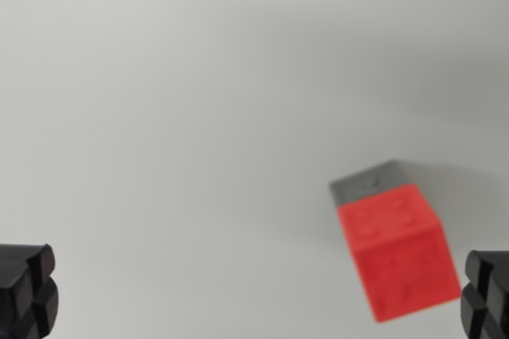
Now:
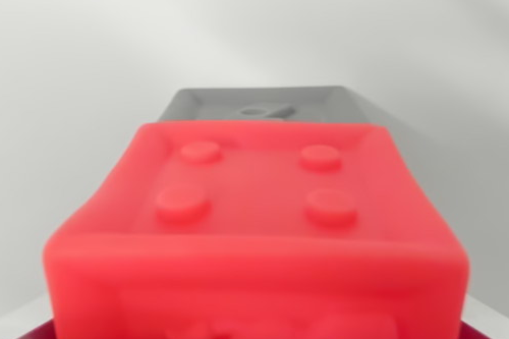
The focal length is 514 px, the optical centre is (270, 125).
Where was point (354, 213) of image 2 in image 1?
[413, 217]
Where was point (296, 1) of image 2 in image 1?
[364, 135]
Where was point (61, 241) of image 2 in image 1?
[352, 245]
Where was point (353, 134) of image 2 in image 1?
[406, 191]
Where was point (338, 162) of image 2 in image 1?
[404, 203]
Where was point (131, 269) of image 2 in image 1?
[370, 246]
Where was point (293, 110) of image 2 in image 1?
[380, 179]
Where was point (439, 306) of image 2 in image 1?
[439, 232]
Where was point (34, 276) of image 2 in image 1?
[294, 277]
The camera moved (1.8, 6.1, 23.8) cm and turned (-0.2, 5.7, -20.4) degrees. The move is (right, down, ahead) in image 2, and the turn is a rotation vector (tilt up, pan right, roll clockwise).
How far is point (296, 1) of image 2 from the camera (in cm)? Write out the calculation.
Same point in image 1: (364, 135)
Lens distortion: small
Corrected for the turn = (364, 135) rotated by (0.2, -5.7, 20.4) degrees = (304, 156)
Parallax in y = 156 - 1 = 155 px
Pixels from centre = 156 - 125 = 31 px
Depth = (focal length * move down - pixels from centre * move ahead) / parallax = (514 * 6.1 - 31 * 23.8) / 155 = (3135.4 - 737.8) / 155 = 2397.6 / 155 = 15.5 cm
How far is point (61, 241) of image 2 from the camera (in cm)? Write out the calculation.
Same point in image 1: (352, 245)
Lens distortion: small
Corrected for the turn = (352, 245) rotated by (0.2, -5.7, 20.4) degrees = (255, 254)
Parallax in x = 255 - 61 = 194 px
Pixels from centre = 255 - 270 = -15 px
Depth = (focal length * move right - pixels from centre * move ahead) / parallax = (514 * 1.8 - (-15) * 23.8) / 194 = (925.2 - (-357)) / 194 = 1282.2 / 194 = 6.6 cm
